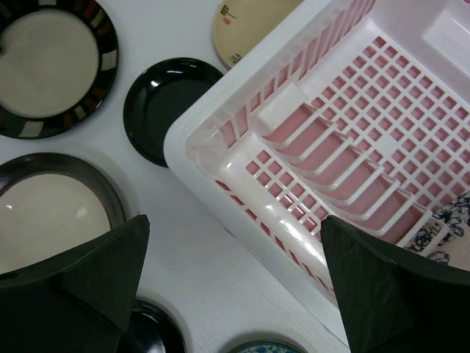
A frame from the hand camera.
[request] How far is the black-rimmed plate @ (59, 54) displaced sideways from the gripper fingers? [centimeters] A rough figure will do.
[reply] 25 centimeters left
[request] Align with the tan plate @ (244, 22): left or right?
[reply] right
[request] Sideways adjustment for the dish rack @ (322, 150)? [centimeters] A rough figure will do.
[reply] 10 centimeters right
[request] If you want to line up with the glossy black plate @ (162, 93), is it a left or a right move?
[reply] left
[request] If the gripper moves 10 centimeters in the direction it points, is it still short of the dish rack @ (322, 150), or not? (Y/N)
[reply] Y
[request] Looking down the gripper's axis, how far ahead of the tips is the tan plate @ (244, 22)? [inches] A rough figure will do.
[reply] roughly 14 inches
